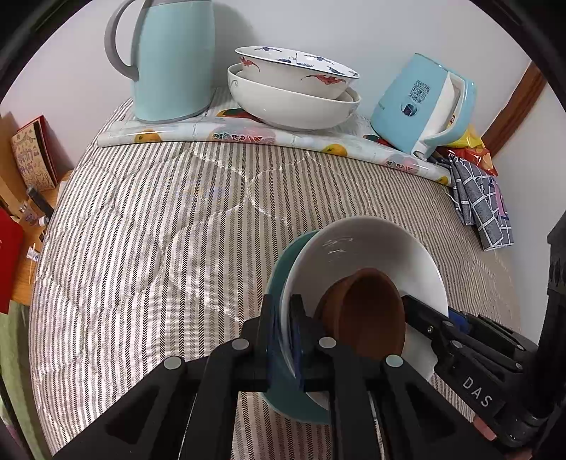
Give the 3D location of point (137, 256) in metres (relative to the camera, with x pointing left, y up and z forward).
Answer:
(0.127, -0.009, 0.164)

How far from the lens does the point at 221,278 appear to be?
0.174 m

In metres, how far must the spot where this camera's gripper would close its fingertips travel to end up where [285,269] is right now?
0.024

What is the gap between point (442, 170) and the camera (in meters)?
0.311

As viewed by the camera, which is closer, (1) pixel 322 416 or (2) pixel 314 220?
(1) pixel 322 416

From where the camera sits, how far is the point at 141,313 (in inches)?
5.68

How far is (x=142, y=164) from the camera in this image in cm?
20.8

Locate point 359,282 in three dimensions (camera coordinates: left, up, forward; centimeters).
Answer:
(-4.6, -2.1, 12.0)

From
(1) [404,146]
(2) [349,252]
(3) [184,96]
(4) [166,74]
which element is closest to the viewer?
(2) [349,252]

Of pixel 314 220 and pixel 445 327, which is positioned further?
pixel 314 220

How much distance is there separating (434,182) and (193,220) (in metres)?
0.419

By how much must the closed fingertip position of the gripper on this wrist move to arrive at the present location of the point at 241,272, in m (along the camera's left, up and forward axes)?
(0.032, 0.012, 0.049)

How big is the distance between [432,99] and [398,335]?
1.188 feet

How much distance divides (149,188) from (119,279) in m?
0.101

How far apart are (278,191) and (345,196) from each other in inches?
3.18

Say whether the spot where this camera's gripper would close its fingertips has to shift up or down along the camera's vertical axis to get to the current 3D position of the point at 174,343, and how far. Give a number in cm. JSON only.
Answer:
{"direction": "down", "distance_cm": 4.0}

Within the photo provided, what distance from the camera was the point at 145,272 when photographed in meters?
0.160

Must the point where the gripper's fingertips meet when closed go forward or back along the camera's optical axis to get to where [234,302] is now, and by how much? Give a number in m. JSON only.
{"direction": "forward", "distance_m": 0.037}

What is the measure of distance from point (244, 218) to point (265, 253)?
1.55 inches

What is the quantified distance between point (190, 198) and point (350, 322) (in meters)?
0.180

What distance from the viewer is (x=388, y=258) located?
14.7 centimetres

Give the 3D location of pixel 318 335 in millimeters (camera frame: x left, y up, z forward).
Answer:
(-16, -37, 84)

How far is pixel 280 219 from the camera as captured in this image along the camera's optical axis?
0.213 m

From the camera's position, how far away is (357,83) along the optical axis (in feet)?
1.101

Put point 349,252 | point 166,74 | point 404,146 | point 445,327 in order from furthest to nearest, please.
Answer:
point 404,146, point 166,74, point 349,252, point 445,327

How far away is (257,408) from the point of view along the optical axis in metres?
0.131

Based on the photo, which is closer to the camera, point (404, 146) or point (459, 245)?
point (459, 245)
